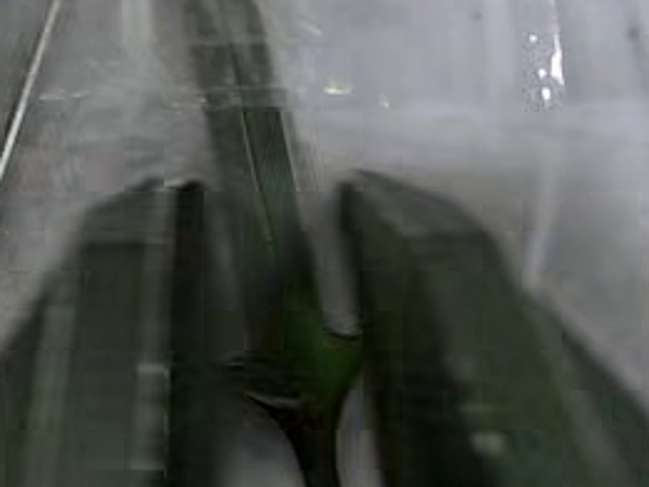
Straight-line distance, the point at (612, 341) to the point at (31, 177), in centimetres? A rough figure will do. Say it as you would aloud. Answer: Six centimetres.
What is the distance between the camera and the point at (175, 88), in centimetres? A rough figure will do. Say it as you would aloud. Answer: Eleven centimetres.
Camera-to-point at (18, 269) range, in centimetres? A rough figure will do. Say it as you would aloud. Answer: Ten centimetres.
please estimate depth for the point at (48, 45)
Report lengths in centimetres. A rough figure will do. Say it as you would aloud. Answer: Eleven centimetres.
